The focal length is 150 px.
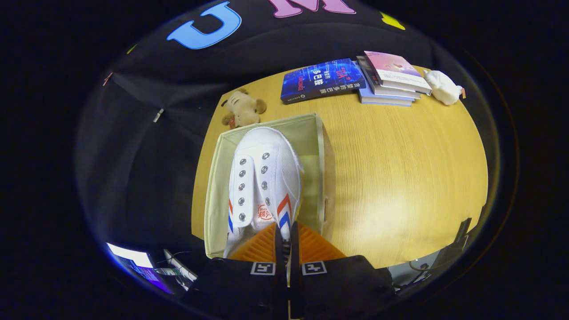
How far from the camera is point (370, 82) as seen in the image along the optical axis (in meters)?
0.292

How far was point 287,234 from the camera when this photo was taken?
12.0cm

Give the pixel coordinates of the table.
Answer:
[400, 169]

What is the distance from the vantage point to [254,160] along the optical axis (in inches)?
6.29

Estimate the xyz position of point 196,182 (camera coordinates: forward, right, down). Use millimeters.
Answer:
(526, -390, 83)

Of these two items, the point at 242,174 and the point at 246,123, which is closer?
the point at 242,174

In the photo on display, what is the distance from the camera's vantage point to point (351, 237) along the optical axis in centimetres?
26.7

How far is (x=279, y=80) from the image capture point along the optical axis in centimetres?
51.9

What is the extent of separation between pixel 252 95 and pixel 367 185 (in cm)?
57.8

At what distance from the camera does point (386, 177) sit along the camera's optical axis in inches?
10.75

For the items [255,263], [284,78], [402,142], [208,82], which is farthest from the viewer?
[208,82]

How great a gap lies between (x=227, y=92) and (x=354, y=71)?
2.361 ft

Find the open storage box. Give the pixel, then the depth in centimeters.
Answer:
(311, 133), 22.8 centimeters

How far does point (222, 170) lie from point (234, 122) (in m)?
0.279

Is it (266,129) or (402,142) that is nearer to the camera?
(266,129)

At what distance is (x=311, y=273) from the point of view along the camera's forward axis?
0.056 metres

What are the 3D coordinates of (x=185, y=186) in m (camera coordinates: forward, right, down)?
(0.772, -0.674, 0.158)

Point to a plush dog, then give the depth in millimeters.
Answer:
(243, 109), 443 millimeters

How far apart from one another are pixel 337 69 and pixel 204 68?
2.112 feet

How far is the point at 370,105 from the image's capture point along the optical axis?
1.101 feet
